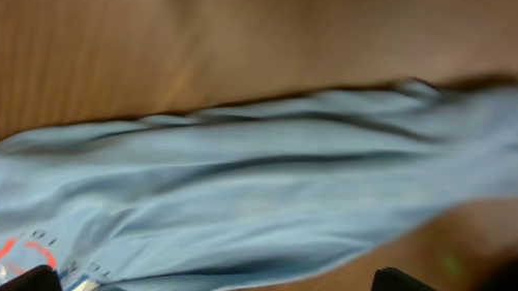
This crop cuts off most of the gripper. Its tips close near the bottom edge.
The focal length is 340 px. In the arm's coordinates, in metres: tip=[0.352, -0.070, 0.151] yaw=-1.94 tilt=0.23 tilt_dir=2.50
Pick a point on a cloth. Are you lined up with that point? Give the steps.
Cloth: at (175, 208)
Going straight down, the gripper lands at: (232, 71)
Offset right in the picture: about -0.044 m
Offset up in the picture: about -0.123 m
Picture right, in the arm's axes = (cos(yaw), sin(yaw)) = (cos(-1.94), sin(-1.94)) = (-0.361, -0.933)
Picture up, in the arm's axes = (-sin(yaw), cos(yaw)) = (0.933, -0.361)
Move = offset right * picture right + offset up * picture up = -0.044 * (-0.361, -0.933) + (-0.123) * (0.933, -0.361) = (-0.099, 0.085) m
Goal = tip + move = (0.352, -0.070) + (-0.099, 0.085) = (0.253, 0.015) m
Length of the move = sqrt((-0.099)^2 + 0.085^2) = 0.130 m
Lined up (within 0.02 m)? 0.130 >= 0.02, so no
